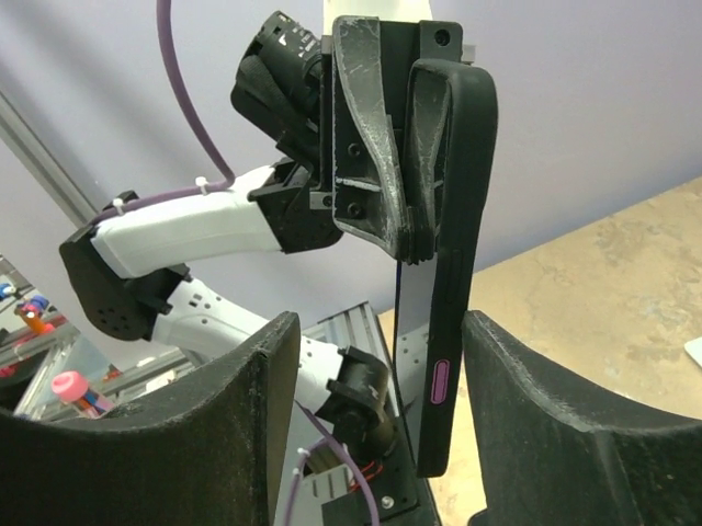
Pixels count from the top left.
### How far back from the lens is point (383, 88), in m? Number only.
0.237

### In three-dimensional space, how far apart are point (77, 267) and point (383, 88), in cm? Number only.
35.3

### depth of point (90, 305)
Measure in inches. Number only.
18.8

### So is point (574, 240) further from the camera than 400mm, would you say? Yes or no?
Yes

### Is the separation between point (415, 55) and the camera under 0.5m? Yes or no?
Yes

